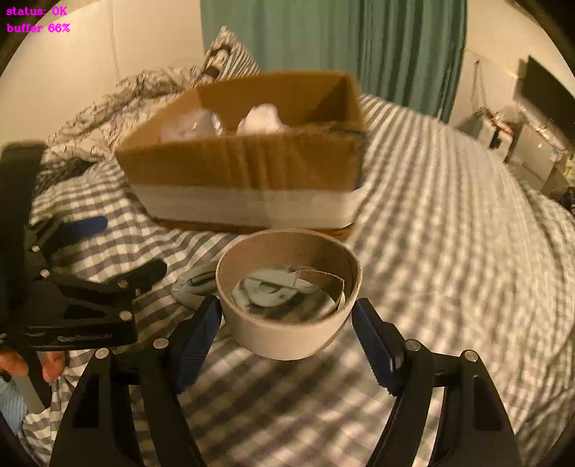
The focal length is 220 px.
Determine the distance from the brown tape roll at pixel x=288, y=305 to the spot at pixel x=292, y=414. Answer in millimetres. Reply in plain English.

roughly 81 mm

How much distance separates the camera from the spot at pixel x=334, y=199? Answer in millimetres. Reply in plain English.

About 161 mm.

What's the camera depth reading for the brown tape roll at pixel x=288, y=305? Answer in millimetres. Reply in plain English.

About 160 mm.

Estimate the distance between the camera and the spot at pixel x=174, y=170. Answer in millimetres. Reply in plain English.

It's roughly 153 mm from the lens.

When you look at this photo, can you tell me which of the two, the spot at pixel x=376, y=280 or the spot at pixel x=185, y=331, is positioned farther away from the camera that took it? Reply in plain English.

Farther: the spot at pixel x=376, y=280

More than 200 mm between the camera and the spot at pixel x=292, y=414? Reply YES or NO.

NO

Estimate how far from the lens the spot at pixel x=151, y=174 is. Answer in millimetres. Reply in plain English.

Estimated at 160 mm.

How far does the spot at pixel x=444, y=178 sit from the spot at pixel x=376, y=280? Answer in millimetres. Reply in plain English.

Straight line: 192 mm.

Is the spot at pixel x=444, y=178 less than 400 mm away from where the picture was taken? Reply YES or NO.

YES

